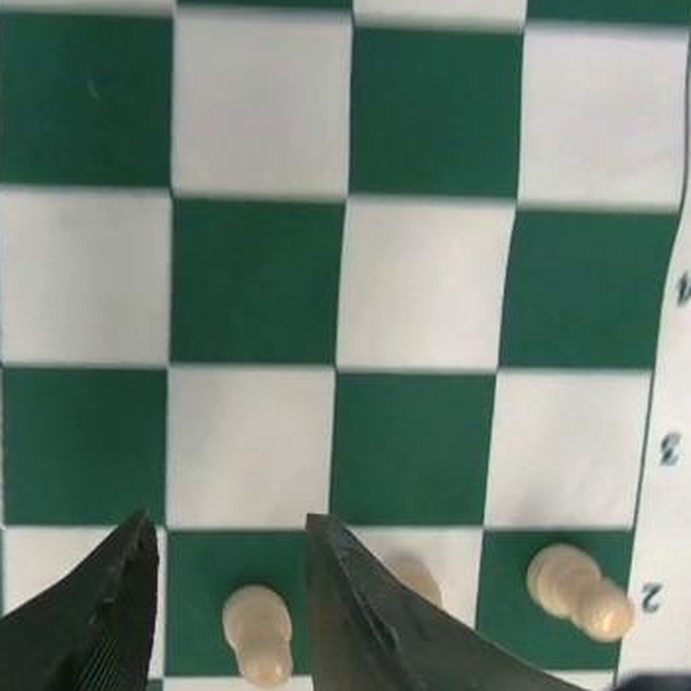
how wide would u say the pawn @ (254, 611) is About 1.5 cm.
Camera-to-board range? About 18.4 cm.
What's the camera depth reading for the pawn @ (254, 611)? About 19.1 cm.
